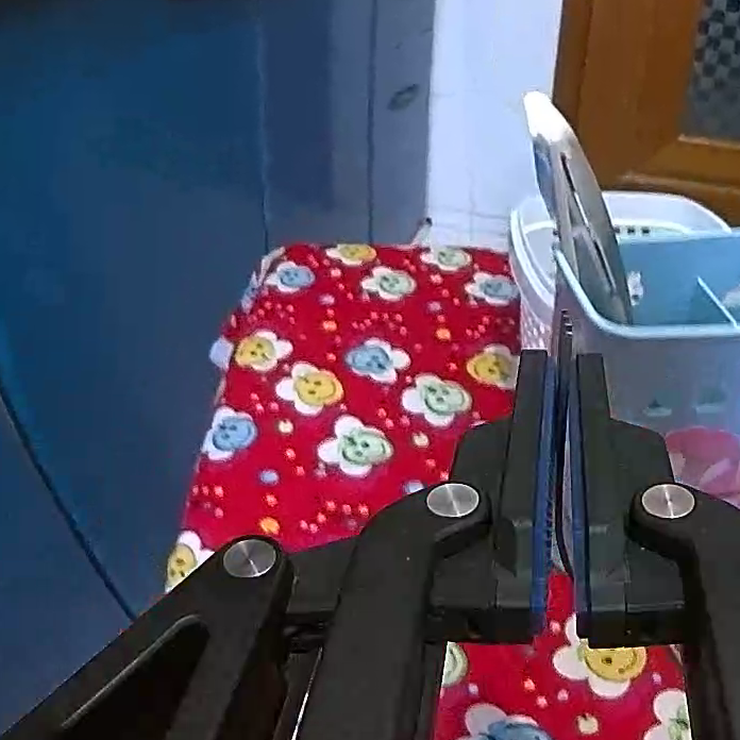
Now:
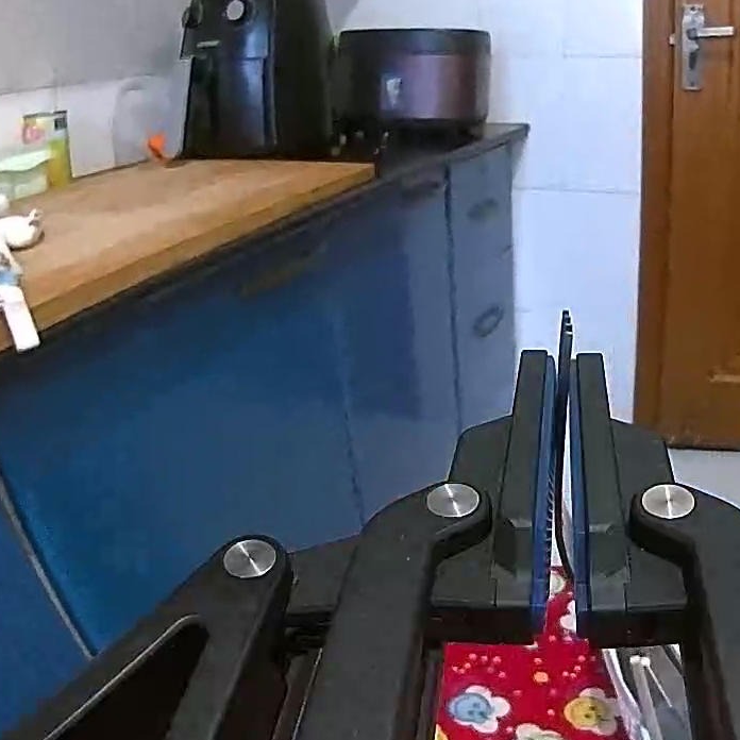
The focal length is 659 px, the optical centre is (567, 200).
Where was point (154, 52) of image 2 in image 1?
out of view
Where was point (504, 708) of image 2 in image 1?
[404, 362]
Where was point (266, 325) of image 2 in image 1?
[194, 29]
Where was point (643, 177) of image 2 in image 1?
out of view
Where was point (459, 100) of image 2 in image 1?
out of view
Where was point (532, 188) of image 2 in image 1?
out of view
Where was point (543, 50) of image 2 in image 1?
out of view
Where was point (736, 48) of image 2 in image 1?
out of view
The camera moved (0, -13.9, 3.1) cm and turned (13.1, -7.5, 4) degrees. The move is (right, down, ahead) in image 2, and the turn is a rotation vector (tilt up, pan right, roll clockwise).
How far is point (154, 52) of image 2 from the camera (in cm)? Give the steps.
Match in image 1: out of view, so can't triangulate
Estimated depth ≈ 98.8 cm
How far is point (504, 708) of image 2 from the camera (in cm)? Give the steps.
Match in image 1: (404, 362)
Lens distortion: too large to triangulate
Estimated depth ≈ 33.0 cm
